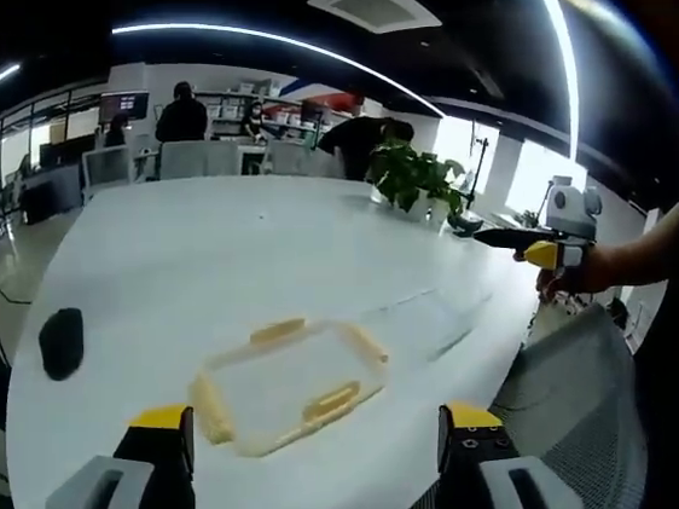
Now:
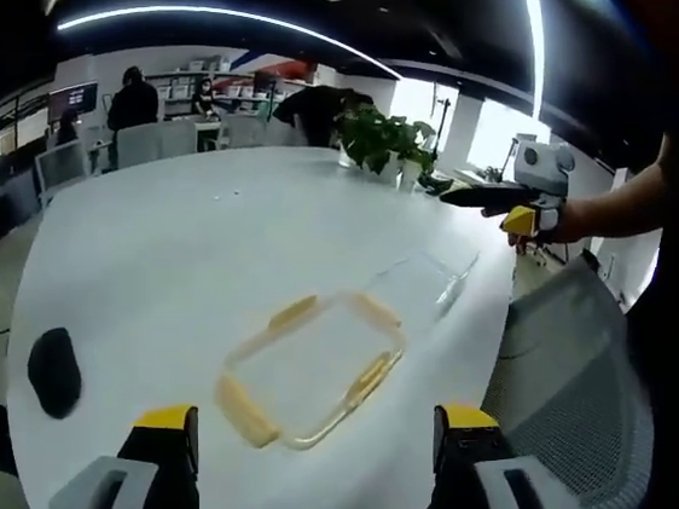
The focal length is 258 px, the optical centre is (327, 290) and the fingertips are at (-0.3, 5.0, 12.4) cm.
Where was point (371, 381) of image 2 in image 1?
[334, 407]
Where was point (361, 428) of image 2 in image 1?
[315, 450]
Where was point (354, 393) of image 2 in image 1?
[312, 415]
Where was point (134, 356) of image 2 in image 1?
[134, 345]
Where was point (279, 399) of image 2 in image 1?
[244, 407]
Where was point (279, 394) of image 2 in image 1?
[245, 403]
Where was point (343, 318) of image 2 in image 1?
[330, 345]
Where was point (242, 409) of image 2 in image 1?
[208, 408]
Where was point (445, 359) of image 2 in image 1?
[426, 401]
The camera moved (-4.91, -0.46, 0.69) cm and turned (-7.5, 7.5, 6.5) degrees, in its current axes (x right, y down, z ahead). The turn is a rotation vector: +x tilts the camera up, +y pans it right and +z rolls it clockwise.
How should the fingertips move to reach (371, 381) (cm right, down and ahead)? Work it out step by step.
Same point in image 1: (334, 407)
Lens distortion: small
Corrected for the turn = (334, 407) rotated by (7.5, -7.5, -6.5) degrees = (311, 369)
Disparity in x = 311 − 371 = -60 px
Pixels from centre = 311 − 327 = -16 px
Depth = (focal length × move right − pixels from centre × move ahead) / disparity = (258 × (-4.91) − (-16) × 0.69) / (-60) = (-1266.78 − (-11.04)) / (-60) = -1255.74 / (-60) = 20.9 cm
Right of the camera ≈ 3.8 cm
Down from the camera ≈ 7.9 cm
From the fingertips = (right, down, depth) − fingertips = (3.8, 7.9, 20.9) − (-0.3, 5.0, 12.4) = (4.1, 2.9, 8.5) cm
Between the fingers? no
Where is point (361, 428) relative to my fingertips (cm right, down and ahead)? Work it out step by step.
Same point in image 1: (315, 450)
Lens distortion: significant, but it mostly cancels in the depth
Corrected for the turn = (315, 450) rotated by (7.5, -7.5, -6.5) degrees = (298, 410)
Disparity in x = 298 − 361 = -63 px
Pixels from centre = 298 − 327 = -29 px
Depth = (focal length × move right − pixels from centre × move ahead) / disparity = (258 × (-4.91) − (-29) × 0.69) / (-63) = (-1266.78 − (-20.01)) / (-63) = -1246.77 / (-63) = 19.8 cm
Right of the camera ≈ 3.0 cm
Down from the camera ≈ 12.0 cm
From the fingertips = (right, down, depth) − fingertips = (3.0, 12.0, 19.8) − (-0.3, 5.0, 12.4) = (3.3, 7.0, 7.4) cm
Between the fingers? no
